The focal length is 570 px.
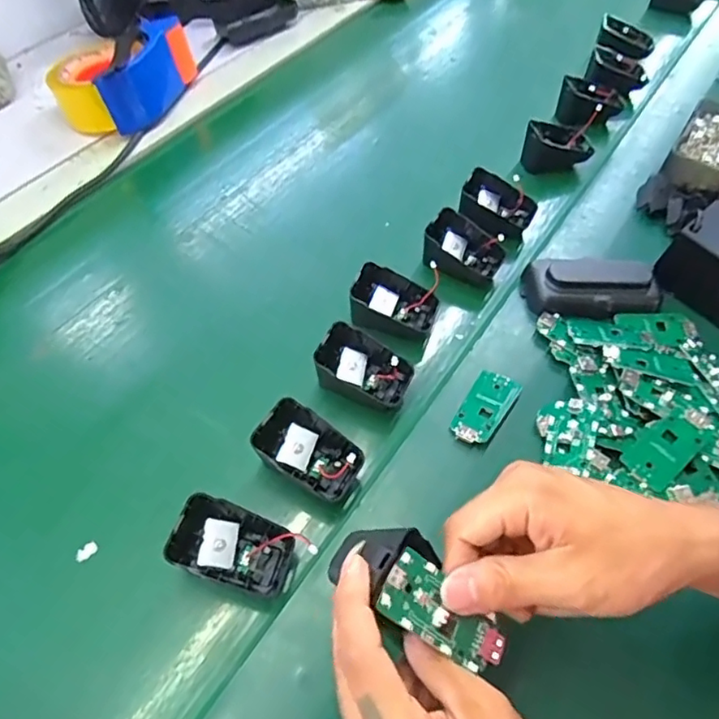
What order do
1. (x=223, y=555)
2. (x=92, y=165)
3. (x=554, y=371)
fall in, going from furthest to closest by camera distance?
(x=92, y=165) → (x=554, y=371) → (x=223, y=555)

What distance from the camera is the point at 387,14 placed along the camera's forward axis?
0.84m

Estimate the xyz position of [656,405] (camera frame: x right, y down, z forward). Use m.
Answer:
(0.208, 0.032, 0.402)

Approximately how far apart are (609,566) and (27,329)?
20.29 inches

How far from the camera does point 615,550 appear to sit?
0.25 m

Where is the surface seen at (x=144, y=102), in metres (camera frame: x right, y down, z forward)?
(-0.235, -0.280, 0.625)

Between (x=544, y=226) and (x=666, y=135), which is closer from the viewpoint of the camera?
(x=544, y=226)

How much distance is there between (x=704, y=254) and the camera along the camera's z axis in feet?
1.47

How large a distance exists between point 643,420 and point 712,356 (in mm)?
94

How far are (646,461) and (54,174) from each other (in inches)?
23.38

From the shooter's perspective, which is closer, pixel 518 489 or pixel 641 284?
pixel 518 489

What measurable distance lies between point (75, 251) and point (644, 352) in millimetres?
511

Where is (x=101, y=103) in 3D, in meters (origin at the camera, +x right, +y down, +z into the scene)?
(-0.268, -0.265, 0.593)

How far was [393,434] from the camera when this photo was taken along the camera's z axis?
41.5 centimetres

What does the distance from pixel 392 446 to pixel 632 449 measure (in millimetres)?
163

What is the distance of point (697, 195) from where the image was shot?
0.53m

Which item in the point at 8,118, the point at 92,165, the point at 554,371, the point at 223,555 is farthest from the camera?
the point at 8,118

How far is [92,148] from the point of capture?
1.966ft

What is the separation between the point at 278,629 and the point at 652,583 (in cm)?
20.4

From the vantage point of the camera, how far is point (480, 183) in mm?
533

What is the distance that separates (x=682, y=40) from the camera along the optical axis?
30.89 inches

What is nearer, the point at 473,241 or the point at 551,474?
the point at 551,474

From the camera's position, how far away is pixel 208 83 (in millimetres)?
695
